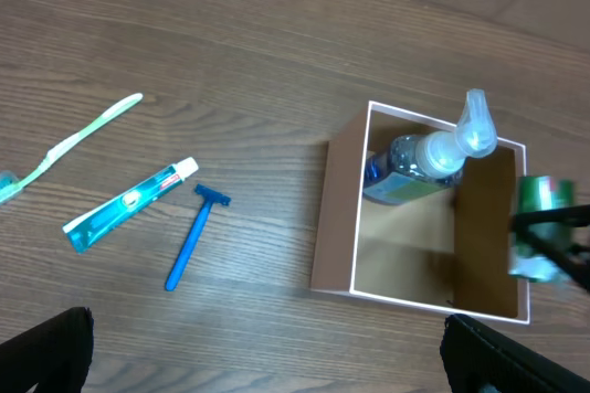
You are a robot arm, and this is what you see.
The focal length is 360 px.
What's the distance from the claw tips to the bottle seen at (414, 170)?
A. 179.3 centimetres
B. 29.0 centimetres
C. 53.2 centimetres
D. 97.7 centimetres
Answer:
B
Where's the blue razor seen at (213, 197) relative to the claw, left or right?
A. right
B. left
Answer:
B
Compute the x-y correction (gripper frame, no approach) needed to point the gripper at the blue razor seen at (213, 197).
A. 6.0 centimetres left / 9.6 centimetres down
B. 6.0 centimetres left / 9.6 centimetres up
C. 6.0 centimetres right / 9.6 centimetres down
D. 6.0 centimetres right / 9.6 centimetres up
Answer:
A
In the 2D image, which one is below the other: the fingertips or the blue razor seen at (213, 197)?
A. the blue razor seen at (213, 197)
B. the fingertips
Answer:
B
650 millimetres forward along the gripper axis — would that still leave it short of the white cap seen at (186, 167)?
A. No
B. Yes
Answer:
A
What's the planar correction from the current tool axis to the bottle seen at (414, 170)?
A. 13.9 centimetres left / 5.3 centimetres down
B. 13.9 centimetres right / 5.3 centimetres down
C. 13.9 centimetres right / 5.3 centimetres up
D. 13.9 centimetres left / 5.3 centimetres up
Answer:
B
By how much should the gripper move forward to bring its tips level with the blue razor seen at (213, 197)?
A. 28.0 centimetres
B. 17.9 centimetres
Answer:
A
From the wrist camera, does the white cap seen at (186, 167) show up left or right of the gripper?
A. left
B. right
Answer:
A
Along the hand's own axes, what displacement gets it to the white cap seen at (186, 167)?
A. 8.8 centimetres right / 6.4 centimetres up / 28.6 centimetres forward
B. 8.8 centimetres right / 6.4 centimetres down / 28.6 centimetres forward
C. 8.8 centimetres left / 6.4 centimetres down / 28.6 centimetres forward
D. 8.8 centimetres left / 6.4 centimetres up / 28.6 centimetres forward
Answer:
C
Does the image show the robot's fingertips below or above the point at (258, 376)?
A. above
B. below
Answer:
A
